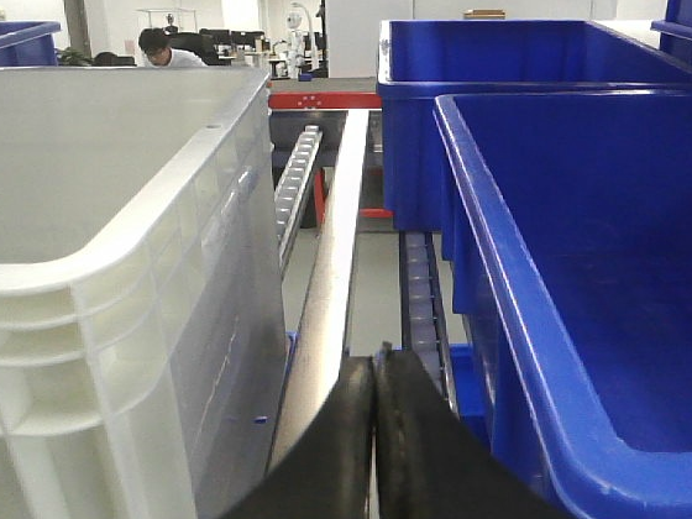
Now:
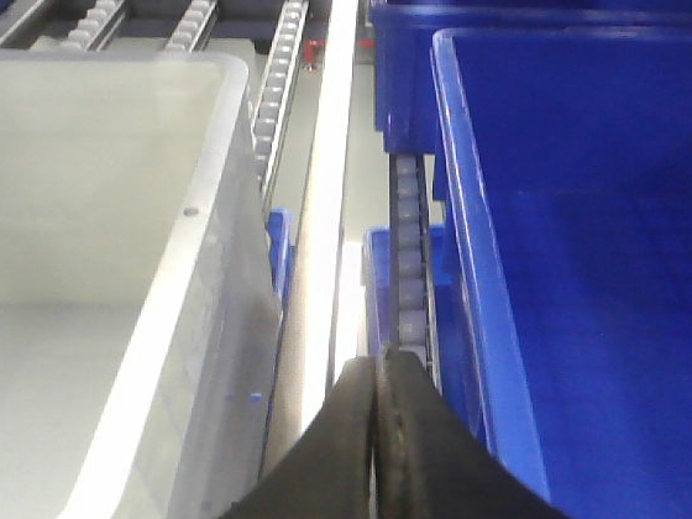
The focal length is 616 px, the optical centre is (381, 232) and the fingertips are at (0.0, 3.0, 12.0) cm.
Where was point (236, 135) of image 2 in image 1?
[256, 102]
